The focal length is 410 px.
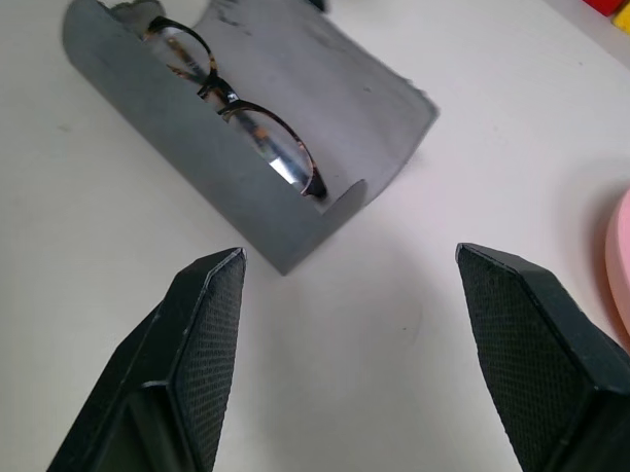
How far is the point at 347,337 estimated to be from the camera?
0.168m

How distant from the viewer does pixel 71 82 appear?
20.3 cm

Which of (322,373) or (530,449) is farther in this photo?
(322,373)

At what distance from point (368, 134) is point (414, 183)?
3.8 centimetres

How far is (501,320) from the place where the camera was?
79 mm

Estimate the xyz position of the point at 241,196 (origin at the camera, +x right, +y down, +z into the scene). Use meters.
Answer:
(-0.032, -0.017, 0.174)

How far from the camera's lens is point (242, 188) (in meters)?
0.172

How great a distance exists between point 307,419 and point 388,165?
13.8 centimetres

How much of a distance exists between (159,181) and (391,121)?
0.401ft

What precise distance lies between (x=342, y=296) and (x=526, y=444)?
0.369ft

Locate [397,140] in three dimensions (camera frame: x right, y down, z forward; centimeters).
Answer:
(4.4, -5.1, 21.7)

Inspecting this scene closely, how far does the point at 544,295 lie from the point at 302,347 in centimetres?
10.7

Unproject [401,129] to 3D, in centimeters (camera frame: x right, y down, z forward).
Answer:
(4.6, -5.6, 21.4)

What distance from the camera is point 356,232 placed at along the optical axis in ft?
0.656

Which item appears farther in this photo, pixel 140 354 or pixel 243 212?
pixel 243 212

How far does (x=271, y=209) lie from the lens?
0.167 metres

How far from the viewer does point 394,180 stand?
227mm

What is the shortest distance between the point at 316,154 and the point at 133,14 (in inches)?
4.39

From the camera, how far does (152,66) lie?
181 mm

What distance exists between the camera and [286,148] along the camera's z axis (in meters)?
0.195

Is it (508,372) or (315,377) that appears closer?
(508,372)
